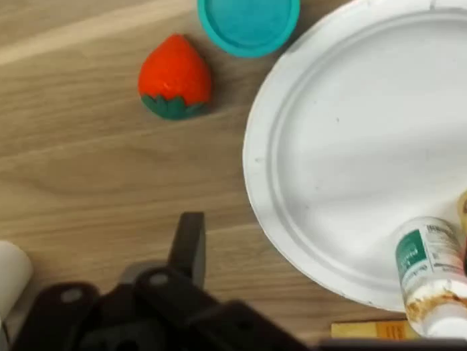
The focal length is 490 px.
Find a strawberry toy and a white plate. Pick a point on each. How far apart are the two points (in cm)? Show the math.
Strawberry toy: pixel (176, 76), depth ≈ 27.5 cm
White plate: pixel (417, 86), depth ≈ 29.3 cm
Offset across the image ≈ 14.1 cm
Depth offset = 29.3 - 27.5 = 1.8 cm
Straight-line distance = √(offset across the image² + depth offset²) = √(14.1² + 1.8²) = 14.2 cm
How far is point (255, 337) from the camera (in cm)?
8.8
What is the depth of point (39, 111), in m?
0.345
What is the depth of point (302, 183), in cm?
33.3
